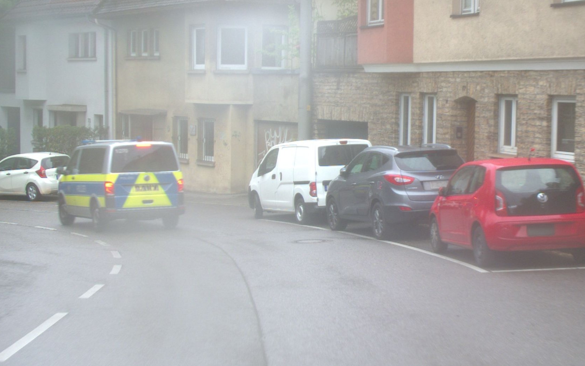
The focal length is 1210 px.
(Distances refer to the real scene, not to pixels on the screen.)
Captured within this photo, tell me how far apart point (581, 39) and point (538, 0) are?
185cm

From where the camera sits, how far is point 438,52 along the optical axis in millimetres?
27667

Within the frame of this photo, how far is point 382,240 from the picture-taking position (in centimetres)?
2131

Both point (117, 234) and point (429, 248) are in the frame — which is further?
point (117, 234)

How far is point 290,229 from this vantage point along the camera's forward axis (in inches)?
968

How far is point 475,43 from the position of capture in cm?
2575

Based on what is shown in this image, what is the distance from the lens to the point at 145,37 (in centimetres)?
4260

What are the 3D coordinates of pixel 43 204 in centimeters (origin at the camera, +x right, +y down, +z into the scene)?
(-744, 63, 3609)

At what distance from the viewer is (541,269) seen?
16.0m

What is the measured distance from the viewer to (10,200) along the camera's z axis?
38.1 metres

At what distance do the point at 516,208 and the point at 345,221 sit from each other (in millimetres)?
8107

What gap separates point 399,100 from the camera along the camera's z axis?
30.5 m

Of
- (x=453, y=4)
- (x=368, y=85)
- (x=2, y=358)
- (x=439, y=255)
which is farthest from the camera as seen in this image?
(x=368, y=85)

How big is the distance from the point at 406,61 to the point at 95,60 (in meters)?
19.2

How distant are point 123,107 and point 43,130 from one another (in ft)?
25.2

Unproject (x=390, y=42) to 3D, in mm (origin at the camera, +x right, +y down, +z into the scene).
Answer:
(2371, -3383, 29174)

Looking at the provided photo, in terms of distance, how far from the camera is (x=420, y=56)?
2846 cm

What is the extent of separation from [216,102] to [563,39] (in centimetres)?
1736

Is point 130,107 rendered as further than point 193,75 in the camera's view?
Yes

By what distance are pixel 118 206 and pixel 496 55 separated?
8.49 meters

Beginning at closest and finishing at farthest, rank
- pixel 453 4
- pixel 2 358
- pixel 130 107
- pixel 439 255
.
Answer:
1. pixel 2 358
2. pixel 439 255
3. pixel 453 4
4. pixel 130 107

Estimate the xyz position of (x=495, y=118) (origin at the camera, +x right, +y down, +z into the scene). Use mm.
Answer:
(4285, -1341, 25398)

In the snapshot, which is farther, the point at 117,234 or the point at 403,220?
the point at 117,234
